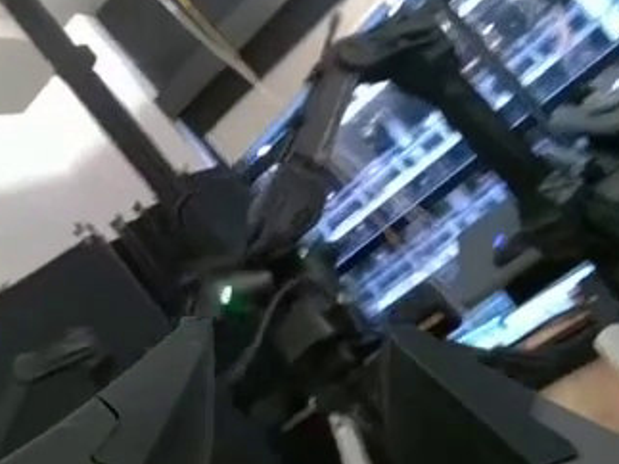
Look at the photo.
What depth would a depth sensor at the camera report for the surface at <501, 227>? In metres, please. Roughly is fine.
1.2 metres
Who is nearer to the camera, the surface at <275, 110> or the surface at <591, 31>?
the surface at <591, 31>
So is the surface at <163, 162> further from the camera than 0.4 metres, would you say? Answer yes or no.
yes
distance camera the surface at <340, 307>
In metres, please. Roughly is fine.
0.5 metres
Along the viewing direction, how far away is the surface at <280, 12>? In metres, please. Roughly is fine.
3.6 metres
How far is the surface at <501, 227> away from the surface at <280, 12>? In metres, please. Roughly is fine.
2.8 metres
Distance, the surface at <340, 307> to the surface at <177, 415>? In metres, please. Roughly is fine.
0.4 metres
Tell me how far it is between the surface at <163, 162> and the surface at <591, 31>. In metres, please. Roughly is fine.
3.1 metres
